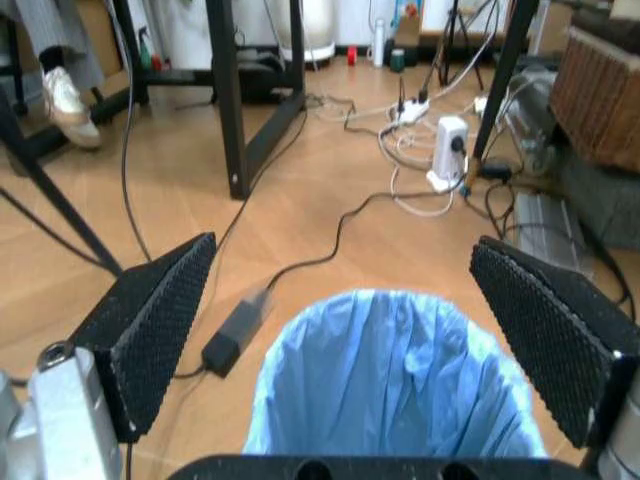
Which one is more in the foreground, the surface at (199, 140) or the surface at (176, 182)?
Answer: surface at (176, 182)
In this picture, how far from the camera is the surface at (135, 142) in m? Leave out the unit.
Answer: 1.4
Distance of the surface at (295, 62) from the lens in m? Leave out the unit.
Answer: 1.5
Based on this photo, what's the distance between the surface at (295, 62) and the surface at (302, 401) in m? Leave out the unit.
Answer: 1.4
What's the extra depth of the surface at (279, 116) beyond the surface at (256, 316) in m? Leave out the unit.
Answer: 0.7
distance camera the surface at (302, 401)
Report lengths in m. Leave out the unit.
Answer: 0.4
